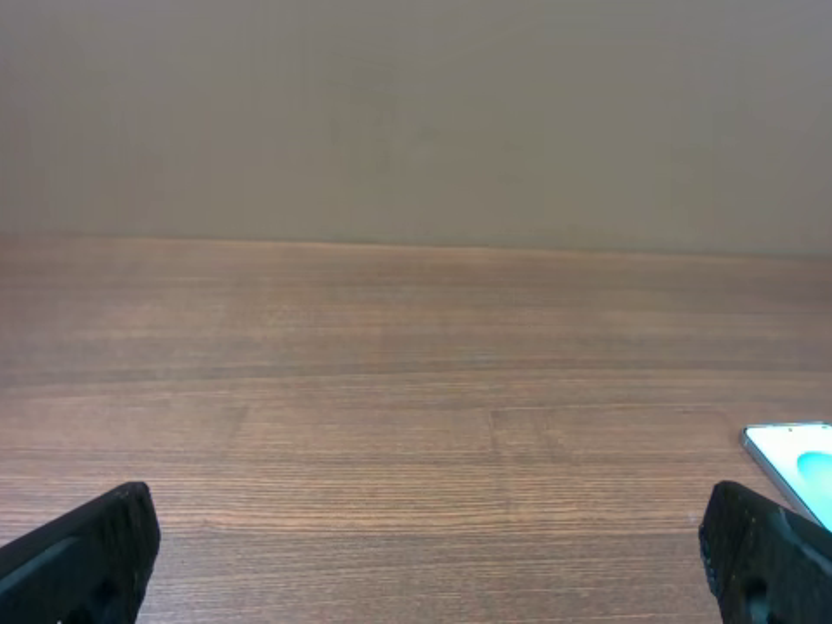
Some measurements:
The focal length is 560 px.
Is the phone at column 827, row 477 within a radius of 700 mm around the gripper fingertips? yep
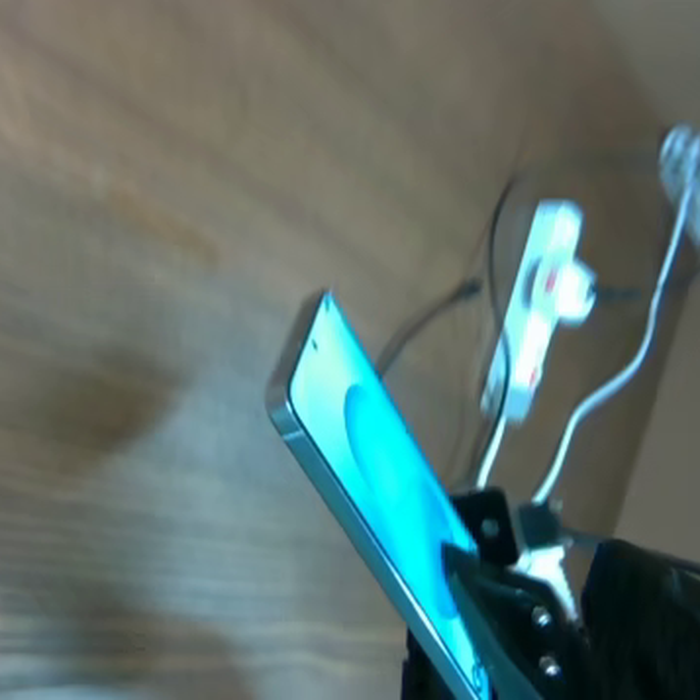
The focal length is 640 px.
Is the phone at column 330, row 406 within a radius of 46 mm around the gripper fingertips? nope
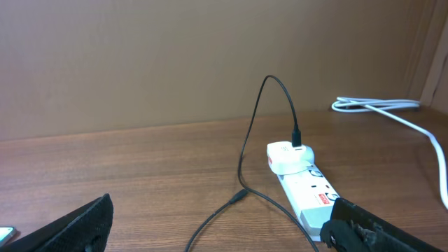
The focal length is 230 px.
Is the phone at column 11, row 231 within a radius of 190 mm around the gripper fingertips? nope
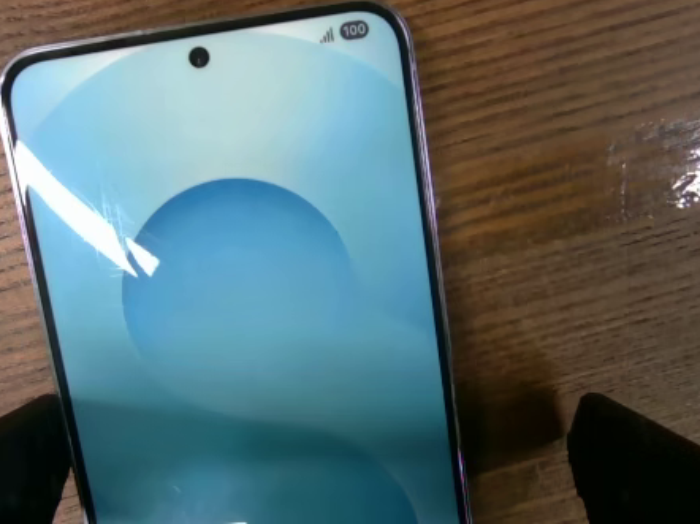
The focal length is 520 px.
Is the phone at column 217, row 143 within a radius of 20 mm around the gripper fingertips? nope
